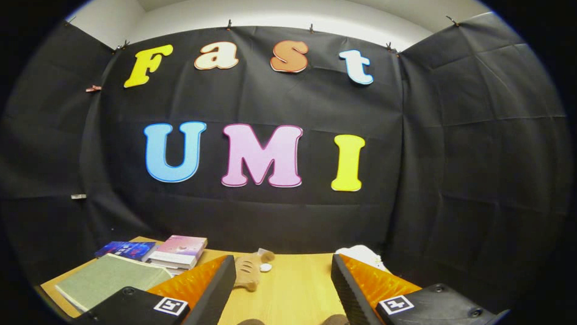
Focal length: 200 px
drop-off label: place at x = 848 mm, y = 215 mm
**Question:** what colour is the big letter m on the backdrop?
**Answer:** pinkish purple

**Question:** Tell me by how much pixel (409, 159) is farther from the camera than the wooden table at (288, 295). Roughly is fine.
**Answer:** 480 mm.

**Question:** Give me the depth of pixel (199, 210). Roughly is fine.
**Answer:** 843 mm.

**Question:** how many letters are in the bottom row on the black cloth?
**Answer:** three

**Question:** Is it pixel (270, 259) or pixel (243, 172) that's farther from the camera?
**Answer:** Pixel (243, 172).

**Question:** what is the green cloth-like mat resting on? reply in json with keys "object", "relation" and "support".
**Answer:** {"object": "green mat", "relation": "on", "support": "wooden table"}

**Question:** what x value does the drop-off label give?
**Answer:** 848 mm

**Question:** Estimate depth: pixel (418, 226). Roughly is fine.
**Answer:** 797 mm.

